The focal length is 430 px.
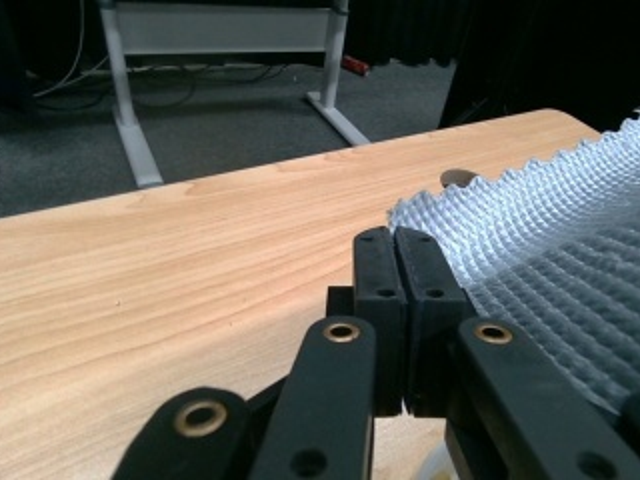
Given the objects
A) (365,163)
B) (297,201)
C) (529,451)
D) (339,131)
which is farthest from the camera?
(339,131)

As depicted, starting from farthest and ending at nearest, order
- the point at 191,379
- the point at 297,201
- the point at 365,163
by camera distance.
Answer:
the point at 365,163, the point at 297,201, the point at 191,379

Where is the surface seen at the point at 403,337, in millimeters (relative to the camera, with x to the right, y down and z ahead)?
(15, 18, 79)

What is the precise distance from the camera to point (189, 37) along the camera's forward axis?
136.5 centimetres

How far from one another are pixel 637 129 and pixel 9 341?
30.9 cm

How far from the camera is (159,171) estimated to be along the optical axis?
1.324 metres

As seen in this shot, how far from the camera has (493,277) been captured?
4.80 inches

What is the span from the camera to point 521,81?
124.9cm

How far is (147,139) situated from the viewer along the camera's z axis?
143.5 cm

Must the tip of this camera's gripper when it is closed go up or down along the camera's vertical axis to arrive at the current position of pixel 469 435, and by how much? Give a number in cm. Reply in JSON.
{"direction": "down", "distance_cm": 2.4}

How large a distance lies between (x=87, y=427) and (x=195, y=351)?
2.14 inches

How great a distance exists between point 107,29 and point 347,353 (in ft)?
4.695

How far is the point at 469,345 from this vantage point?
64 millimetres

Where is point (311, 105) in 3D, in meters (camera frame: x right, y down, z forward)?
(-0.034, -0.553, 1.779)

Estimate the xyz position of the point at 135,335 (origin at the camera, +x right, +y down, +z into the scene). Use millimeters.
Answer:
(-94, 48, 226)

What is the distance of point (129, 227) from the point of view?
0.279m

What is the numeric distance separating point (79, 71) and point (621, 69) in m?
1.729

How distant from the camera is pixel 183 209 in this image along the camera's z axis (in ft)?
0.975

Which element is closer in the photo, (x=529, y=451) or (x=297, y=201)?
(x=529, y=451)

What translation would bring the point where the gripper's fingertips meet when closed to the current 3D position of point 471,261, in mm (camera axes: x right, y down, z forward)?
(30, 0, 22)

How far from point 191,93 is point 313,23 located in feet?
1.791

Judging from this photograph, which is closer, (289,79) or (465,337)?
(465,337)

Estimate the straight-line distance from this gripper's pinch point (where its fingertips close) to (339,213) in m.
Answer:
0.209

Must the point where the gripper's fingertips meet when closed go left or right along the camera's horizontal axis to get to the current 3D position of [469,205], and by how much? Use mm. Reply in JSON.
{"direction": "right", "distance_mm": 35}

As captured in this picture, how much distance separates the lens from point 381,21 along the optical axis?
2003 millimetres

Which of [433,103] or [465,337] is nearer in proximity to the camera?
[465,337]

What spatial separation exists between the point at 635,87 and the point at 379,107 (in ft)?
3.267
